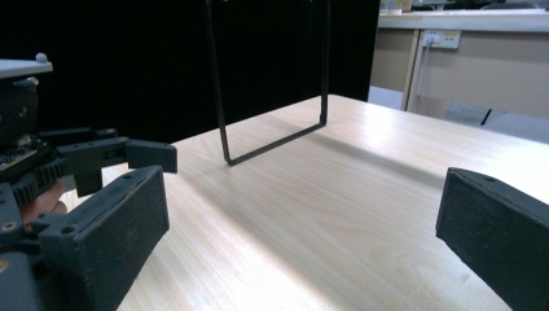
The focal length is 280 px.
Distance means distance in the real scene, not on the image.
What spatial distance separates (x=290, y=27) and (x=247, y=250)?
1.205m

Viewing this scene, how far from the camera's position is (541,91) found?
122.5 cm

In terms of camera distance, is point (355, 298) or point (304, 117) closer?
point (355, 298)

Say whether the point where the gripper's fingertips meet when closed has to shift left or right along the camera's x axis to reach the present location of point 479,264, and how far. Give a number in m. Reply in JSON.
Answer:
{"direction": "right", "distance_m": 0.046}

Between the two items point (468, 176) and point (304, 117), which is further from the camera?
point (304, 117)

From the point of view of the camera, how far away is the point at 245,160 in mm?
391

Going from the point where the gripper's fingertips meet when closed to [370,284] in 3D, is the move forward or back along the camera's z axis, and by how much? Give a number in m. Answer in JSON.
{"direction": "forward", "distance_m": 0.100}

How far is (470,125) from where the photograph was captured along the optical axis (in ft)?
6.653

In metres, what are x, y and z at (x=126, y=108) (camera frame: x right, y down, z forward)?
(-0.581, -0.186, 1.103)

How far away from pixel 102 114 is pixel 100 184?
3.307 ft

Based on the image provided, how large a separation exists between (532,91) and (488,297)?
59.04 inches

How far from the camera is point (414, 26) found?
4.937 ft

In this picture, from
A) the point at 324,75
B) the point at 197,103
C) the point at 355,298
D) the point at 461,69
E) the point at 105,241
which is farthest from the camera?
the point at 461,69

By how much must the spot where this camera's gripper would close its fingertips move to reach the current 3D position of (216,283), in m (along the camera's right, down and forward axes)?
(-0.053, 0.093, 0.107)

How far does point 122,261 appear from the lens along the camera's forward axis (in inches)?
2.63

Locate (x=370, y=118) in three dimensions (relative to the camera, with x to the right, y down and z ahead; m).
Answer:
(0.177, -0.068, 0.515)

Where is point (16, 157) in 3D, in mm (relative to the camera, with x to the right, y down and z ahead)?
(-158, 1, 172)

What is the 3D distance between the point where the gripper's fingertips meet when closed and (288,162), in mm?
269

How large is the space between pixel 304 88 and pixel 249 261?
1256mm

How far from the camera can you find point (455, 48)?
140.9 centimetres

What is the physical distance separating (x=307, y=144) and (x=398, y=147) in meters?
0.132

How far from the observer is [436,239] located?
0.249 meters

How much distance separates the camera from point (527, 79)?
124.7 centimetres

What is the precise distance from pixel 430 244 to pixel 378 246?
0.149 feet

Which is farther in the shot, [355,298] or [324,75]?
[324,75]

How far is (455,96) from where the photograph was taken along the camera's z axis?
149.5 centimetres

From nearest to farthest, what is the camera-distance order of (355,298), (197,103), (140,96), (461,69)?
1. (355,298)
2. (140,96)
3. (197,103)
4. (461,69)
